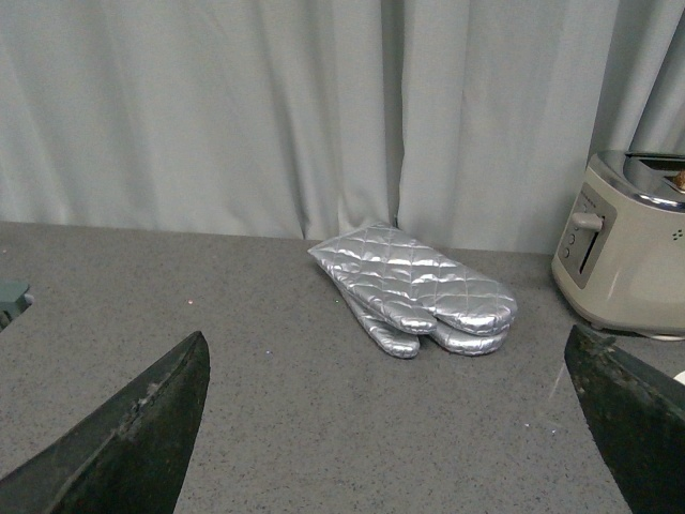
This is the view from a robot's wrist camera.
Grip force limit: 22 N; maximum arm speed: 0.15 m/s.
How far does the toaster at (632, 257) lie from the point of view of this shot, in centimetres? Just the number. 47.1
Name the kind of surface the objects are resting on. A grey speckled countertop
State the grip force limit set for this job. 22 N
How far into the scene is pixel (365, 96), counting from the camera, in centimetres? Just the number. 56.1
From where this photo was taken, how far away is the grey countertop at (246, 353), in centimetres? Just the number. 48.5
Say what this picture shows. A pair of quilted silver oven mitts lies on a speckled grey surface in front of a pale curtain, with a cream toaster at the right.
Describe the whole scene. Shiny silver quilted mitts lie on a grey speckled surface, with a pale grey curtain hanging behind them. A cream toaster with a metallic top stands at the right, and a small grey-green object is partly visible at the left edge. Two dark gripper fingers reach in from the lower corners.
